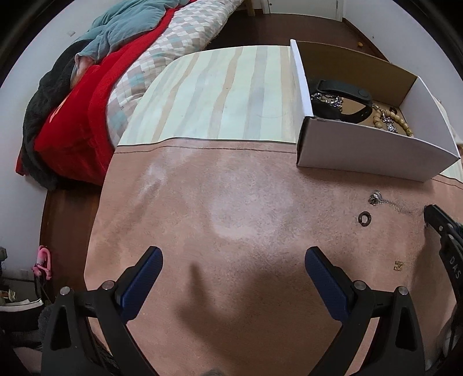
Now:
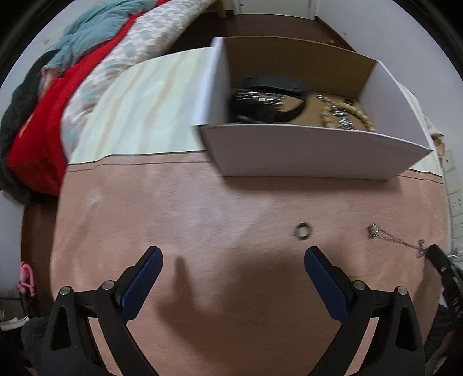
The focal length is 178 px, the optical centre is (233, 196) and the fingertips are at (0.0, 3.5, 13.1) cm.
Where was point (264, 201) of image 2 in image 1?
[334, 191]
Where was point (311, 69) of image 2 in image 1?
[365, 78]
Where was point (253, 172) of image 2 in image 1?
[326, 164]
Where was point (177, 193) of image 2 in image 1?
[255, 178]
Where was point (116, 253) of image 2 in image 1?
[179, 237]
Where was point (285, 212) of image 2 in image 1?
[351, 202]
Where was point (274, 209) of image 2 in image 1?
[342, 199]
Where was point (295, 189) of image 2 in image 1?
[357, 182]
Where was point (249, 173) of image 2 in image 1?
[323, 165]
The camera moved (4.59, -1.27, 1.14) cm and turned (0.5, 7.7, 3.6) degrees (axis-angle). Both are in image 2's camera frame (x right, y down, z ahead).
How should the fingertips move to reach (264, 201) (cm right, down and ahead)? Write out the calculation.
In image 1: (334, 191)
Lens distortion: too large to triangulate
Depth by eye: about 14.0 cm
Right of the camera = (x - centre x) * depth / focal length = (264 - 233) * 14.0 / 178 = 2.4 cm
Down from the camera = (y - centre y) * depth / focal length = (201 - 196) * 14.0 / 178 = 0.4 cm
Offset = (right, down, depth) - fingertips = (2.4, 0.4, 14.0) - (0.0, 3.5, 13.1) = (2.4, -3.1, 0.9) cm
Would the fingertips close on that exact spot? no
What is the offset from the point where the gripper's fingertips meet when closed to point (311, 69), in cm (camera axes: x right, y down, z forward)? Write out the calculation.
In image 1: (365, 78)
Lens distortion: too large to triangulate
Depth by eye: about 14.0 cm
Right of the camera: about 8.4 cm
Down from the camera: about -13.5 cm
Offset = (right, down, depth) - fingertips = (8.4, -13.5, 14.0) - (0.0, 3.5, 13.1) = (8.4, -17.0, 0.9) cm
Would the fingertips close on that exact spot? no
